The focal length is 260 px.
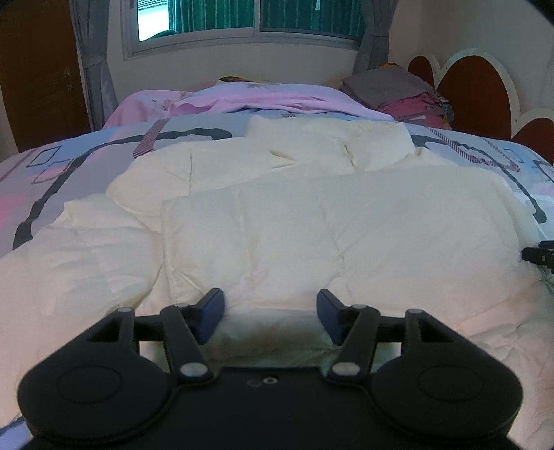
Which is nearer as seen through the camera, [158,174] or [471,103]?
[158,174]

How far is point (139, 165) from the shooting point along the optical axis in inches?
9.81

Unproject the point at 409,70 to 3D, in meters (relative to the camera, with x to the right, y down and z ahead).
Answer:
(1.080, -1.299, 1.490)

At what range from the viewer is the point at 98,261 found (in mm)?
168

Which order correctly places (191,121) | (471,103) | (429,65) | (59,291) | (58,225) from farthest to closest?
(429,65), (471,103), (191,121), (58,225), (59,291)

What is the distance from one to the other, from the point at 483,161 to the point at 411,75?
4.227 ft

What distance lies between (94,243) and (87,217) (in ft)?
0.156

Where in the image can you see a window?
(242, 17)

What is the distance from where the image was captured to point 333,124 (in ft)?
1.101

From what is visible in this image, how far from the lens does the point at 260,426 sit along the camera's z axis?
0.140 ft

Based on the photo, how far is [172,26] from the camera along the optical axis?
49.08 inches

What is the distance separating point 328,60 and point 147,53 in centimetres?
128.9

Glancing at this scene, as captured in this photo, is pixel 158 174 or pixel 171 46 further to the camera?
pixel 171 46

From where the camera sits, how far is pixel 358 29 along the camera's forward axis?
4.540 ft

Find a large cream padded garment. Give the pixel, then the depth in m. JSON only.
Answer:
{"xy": [311, 225], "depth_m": 0.193}

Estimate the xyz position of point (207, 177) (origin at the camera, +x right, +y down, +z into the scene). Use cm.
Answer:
(-6.3, -6.0, 24.9)

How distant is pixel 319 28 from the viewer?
1.389m

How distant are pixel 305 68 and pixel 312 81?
0.383 feet

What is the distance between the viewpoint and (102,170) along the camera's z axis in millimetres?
303
